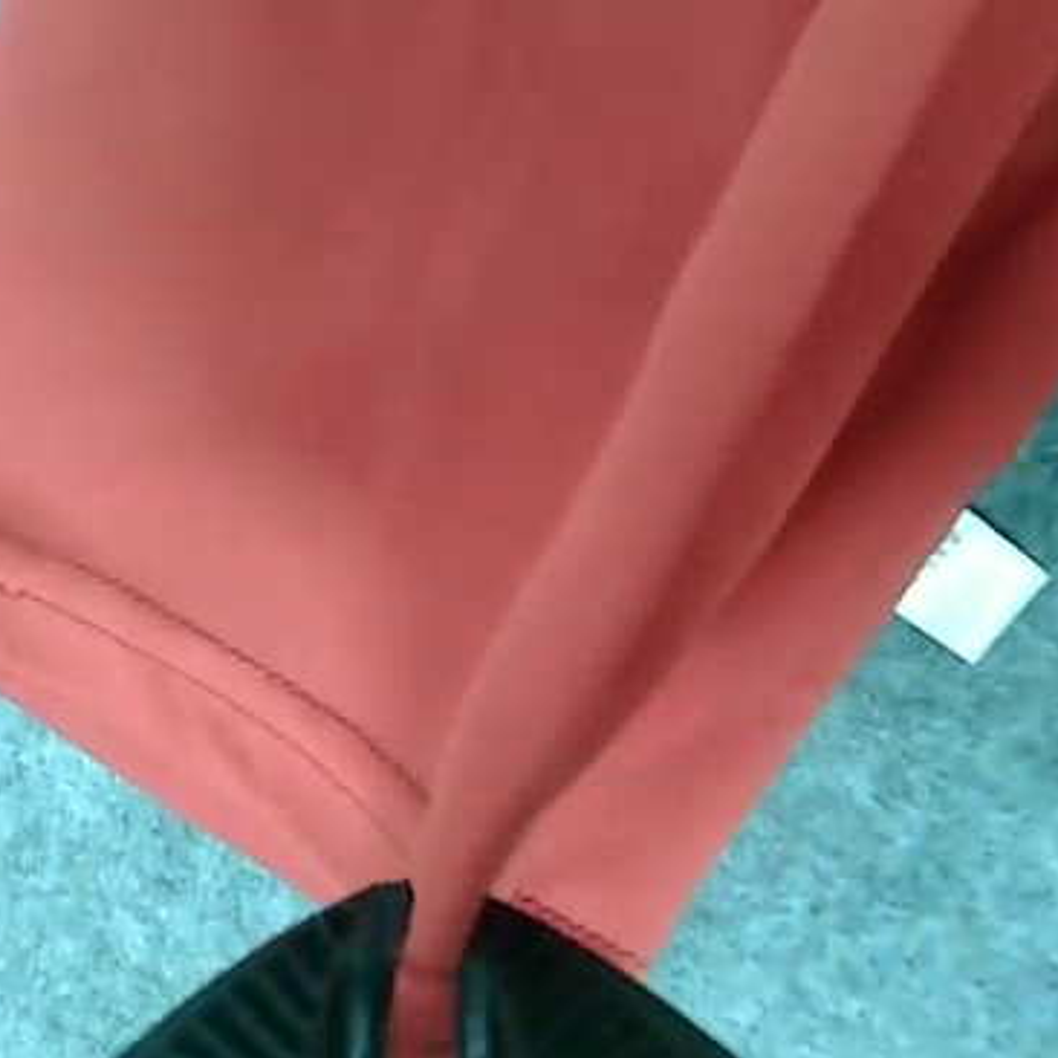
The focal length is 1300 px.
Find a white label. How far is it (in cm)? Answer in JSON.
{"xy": [975, 588], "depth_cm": 16.2}
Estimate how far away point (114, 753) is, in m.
0.18
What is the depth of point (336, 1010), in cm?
11.2
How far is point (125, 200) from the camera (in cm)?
15.5
